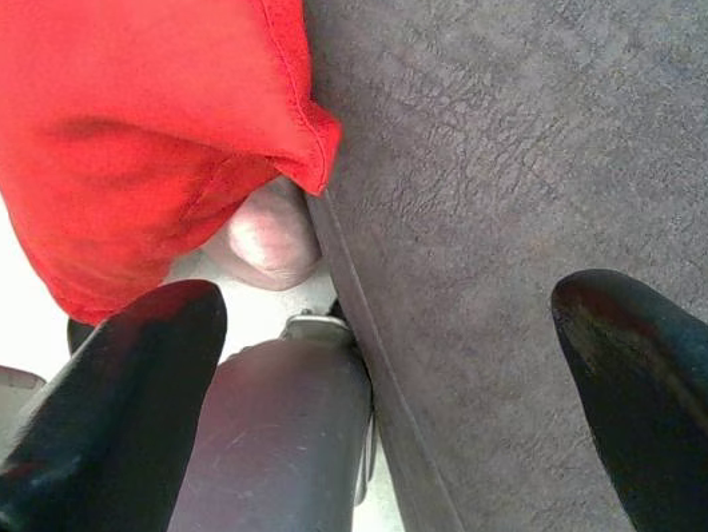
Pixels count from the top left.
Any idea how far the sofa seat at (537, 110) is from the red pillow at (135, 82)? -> That's roughly 5.2in.
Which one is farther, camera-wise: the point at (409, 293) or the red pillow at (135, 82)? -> The point at (409, 293), it's more distant.
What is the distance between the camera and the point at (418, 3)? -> About 7.3in.
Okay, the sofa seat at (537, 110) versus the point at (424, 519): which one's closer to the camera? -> Closer: the sofa seat at (537, 110)
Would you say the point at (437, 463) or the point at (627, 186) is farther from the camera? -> The point at (437, 463) is further.
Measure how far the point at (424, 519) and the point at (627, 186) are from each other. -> Roughly 6.4in in a straight line.
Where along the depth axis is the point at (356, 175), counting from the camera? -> That's 8.0in.
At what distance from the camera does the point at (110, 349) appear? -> 2.7in from the camera.
